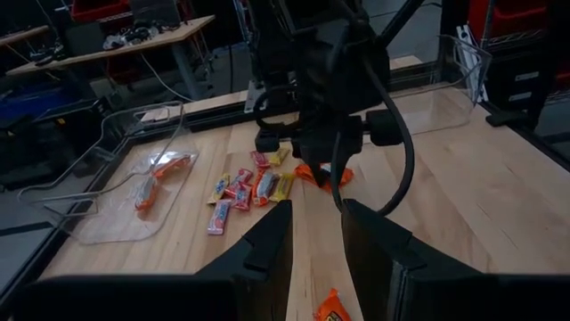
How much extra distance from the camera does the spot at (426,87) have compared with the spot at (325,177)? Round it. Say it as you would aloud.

Seventeen centimetres.

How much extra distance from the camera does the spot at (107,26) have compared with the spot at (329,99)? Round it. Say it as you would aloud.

Two hundred thirty-five centimetres.

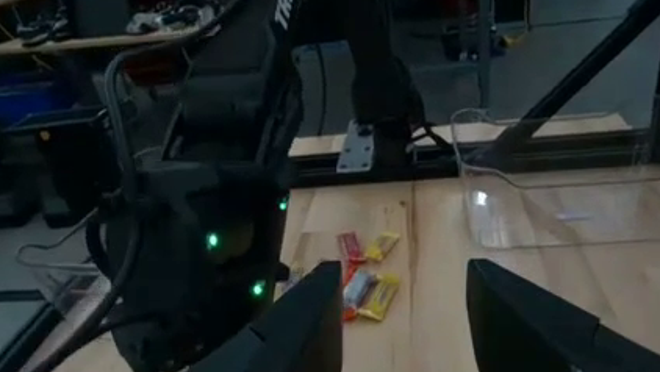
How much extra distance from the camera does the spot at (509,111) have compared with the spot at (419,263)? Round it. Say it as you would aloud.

Two hundred fifteen centimetres.

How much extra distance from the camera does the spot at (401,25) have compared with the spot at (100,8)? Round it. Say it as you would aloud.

Seventy-two centimetres.

